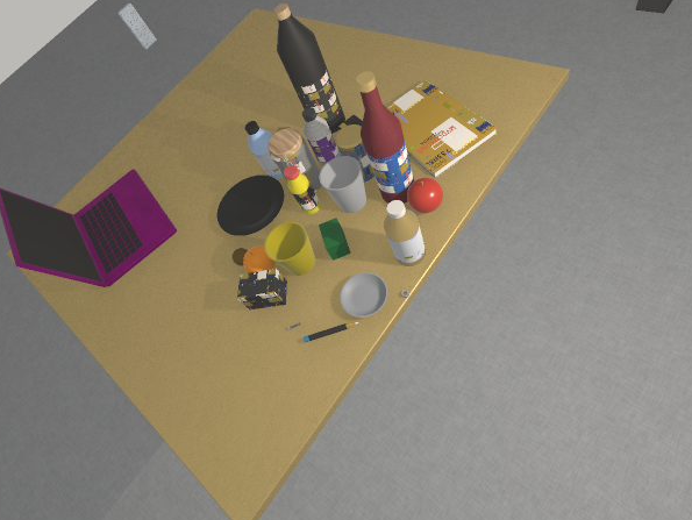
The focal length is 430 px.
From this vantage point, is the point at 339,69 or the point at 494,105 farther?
the point at 339,69

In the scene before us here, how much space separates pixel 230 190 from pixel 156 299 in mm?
318

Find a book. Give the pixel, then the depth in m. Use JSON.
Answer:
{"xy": [439, 128], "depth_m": 0.985}

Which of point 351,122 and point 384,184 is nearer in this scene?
point 384,184

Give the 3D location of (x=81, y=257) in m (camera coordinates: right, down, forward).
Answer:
(-0.662, -0.006, 1.075)

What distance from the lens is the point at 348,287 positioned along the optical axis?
0.86 meters

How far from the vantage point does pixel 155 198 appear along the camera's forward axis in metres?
1.17

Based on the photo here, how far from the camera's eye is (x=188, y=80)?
1417mm

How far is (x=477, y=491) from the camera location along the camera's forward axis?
4.489ft

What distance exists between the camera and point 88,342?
996 millimetres

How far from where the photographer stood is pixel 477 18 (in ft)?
8.04

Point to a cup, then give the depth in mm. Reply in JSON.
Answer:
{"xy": [289, 246], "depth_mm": 929}

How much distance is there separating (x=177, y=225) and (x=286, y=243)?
0.36 metres

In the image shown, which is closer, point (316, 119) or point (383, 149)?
point (383, 149)

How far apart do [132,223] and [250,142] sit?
41.6 cm

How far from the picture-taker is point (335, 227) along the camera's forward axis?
894 millimetres

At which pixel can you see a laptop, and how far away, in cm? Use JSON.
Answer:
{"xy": [87, 233], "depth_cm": 116.7}

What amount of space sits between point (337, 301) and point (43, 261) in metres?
0.67

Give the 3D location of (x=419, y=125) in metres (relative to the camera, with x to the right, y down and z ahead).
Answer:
(0.169, -0.312, 1.007)

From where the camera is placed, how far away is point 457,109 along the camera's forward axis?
1.00 meters
